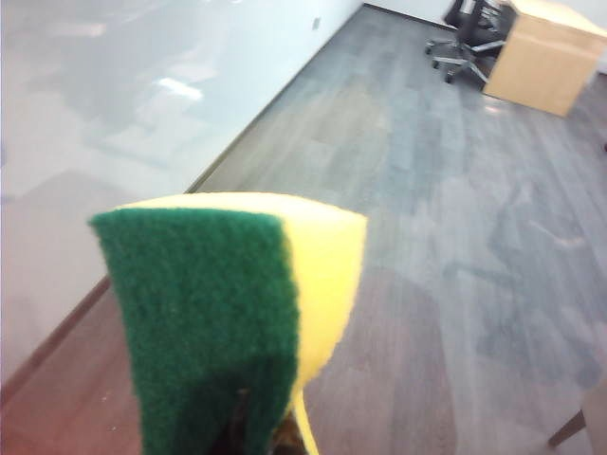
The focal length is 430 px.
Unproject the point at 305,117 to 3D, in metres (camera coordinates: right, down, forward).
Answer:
(-0.021, -0.748, 2.955)

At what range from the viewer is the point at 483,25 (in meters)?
4.077

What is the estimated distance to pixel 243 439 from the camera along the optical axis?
0.081m

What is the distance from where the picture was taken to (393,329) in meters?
1.625

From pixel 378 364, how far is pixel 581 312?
108.8cm

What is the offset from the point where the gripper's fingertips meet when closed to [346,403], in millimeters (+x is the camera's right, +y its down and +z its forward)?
(126, 512, 1246)

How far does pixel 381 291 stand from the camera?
1.775 metres

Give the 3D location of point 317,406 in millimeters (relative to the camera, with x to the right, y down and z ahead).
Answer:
(25, 546, 1312)

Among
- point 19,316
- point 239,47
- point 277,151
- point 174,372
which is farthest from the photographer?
point 277,151

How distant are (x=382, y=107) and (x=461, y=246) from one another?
1.614m

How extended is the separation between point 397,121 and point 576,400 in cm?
220.1

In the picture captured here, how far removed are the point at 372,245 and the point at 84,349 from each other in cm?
123.4

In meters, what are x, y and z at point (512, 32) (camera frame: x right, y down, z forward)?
(1.761, -1.674, 3.747)

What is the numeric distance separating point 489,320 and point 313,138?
59.68 inches

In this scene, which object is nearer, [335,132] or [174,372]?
[174,372]

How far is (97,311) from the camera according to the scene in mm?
1368

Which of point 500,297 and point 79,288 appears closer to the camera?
point 79,288

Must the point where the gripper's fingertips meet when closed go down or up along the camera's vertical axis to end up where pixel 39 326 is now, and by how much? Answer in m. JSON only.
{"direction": "down", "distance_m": 0.233}

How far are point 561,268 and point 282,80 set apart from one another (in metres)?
2.050

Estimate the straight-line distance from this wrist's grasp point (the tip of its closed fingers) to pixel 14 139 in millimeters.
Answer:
940

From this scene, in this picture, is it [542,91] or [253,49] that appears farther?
[542,91]

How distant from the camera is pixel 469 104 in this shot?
386.0cm

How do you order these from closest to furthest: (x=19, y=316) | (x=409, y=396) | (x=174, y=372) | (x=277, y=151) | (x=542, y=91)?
(x=174, y=372) → (x=19, y=316) → (x=409, y=396) → (x=277, y=151) → (x=542, y=91)

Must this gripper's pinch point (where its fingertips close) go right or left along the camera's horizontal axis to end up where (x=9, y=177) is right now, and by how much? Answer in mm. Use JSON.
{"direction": "left", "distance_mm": 580}

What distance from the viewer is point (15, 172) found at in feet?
2.833

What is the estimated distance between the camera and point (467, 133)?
130.97 inches

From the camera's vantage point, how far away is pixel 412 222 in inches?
87.61
